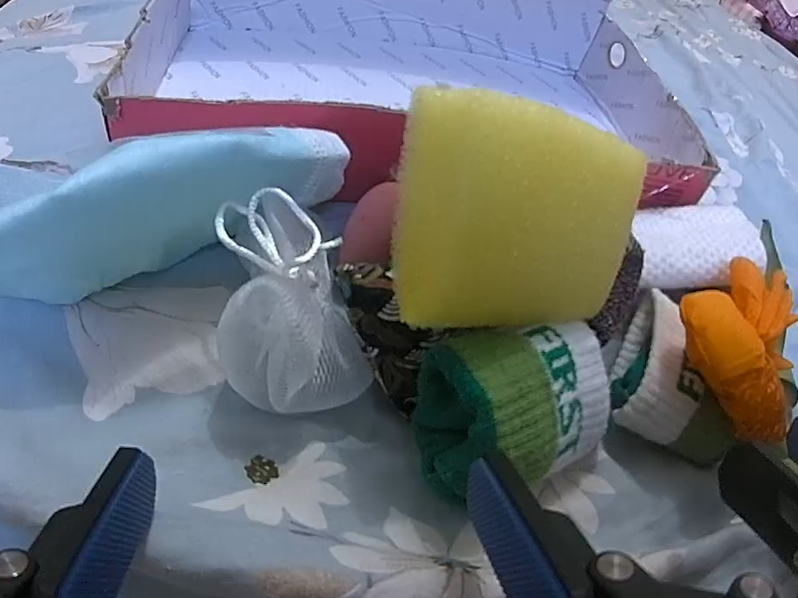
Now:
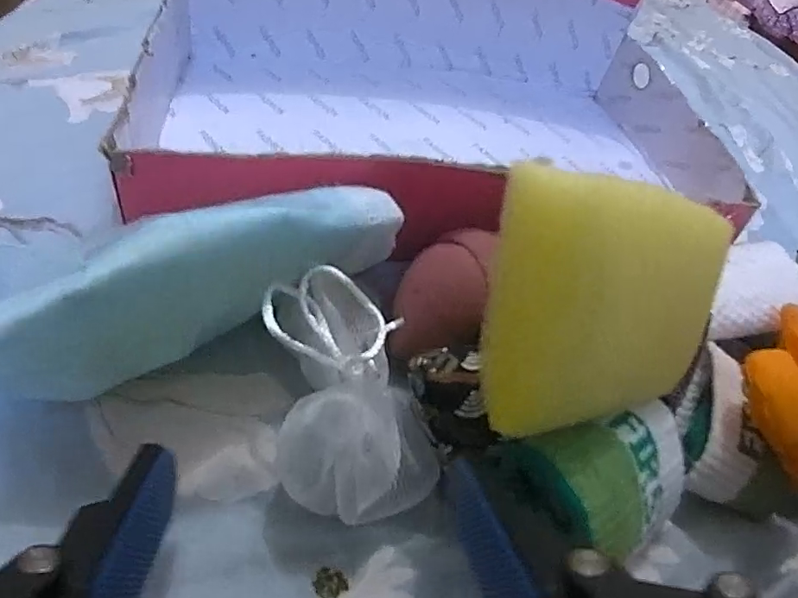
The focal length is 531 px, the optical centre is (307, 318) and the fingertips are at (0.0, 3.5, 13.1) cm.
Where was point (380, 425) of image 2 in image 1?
[305, 314]
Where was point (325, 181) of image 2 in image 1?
[283, 122]
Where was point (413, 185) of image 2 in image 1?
[362, 129]
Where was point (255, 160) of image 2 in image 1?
[224, 104]
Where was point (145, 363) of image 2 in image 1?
[119, 271]
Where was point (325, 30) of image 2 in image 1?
[314, 7]
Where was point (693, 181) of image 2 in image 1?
[661, 152]
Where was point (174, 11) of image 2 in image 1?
out of view
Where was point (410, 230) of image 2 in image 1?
[359, 170]
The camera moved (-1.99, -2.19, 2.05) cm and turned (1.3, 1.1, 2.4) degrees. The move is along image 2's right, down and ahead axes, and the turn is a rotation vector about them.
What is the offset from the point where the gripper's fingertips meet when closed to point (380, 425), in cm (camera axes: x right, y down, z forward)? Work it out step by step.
In image 1: (305, 314)
Lens distortion: small
Without the rotation = (305, 314) rotated by (-1.3, -1.1, -2.4) degrees = (295, 326)
Shift in y = 326 - 425 = -99 px
Pixels from centre = 326 - 318 = 8 px
Depth = (focal length * move down - pixels from centre * move ahead) / shift = (531 * (-2.19) - 8 * 2.05) / (-99) = (-1162.89 - 16.4) / (-99) = -1179.29 / (-99) = 11.9 cm
Right of the camera = (x - centre x) * depth / focal length = (380 - 307) * 11.9 / 531 = 1.6 cm
Down from the camera = (y - centre y) * depth / focal length = (425 - 318) * 11.9 / 531 = 2.4 cm
From the fingertips = (right, down, depth) - fingertips = (1.6, 2.4, 11.9) - (0.0, 3.5, 13.1) = (1.6, -1.1, -1.2) cm
Between the fingers? maybe
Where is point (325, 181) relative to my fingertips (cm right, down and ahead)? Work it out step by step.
In image 1: (283, 122)
Lens distortion: small
Without the rotation = (283, 122) rotated by (-1.3, -1.1, -2.4) degrees = (265, 137)
Shift in x = 265 - 325 = -60 px
Pixels from centre = 265 - 307 = -42 px
Depth = (focal length * move right - pixels from centre * move ahead) / shift = (531 * (-1.99) - (-42) * 2.05) / (-60) = (-1056.69 - (-86.1)) / (-60) = -970.59 / (-60) = 16.2 cm
Right of the camera = (x - centre x) * depth / focal length = (325 - 307) * 16.2 / 531 = 0.5 cm
Down from the camera = (y - centre y) * depth / focal length = (181 - 318) * 16.2 / 531 = -4.2 cm
From the fingertips = (right, down, depth) - fingertips = (0.5, -4.2, 16.2) - (0.0, 3.5, 13.1) = (0.5, -7.7, 3.1) cm
Between the fingers? no
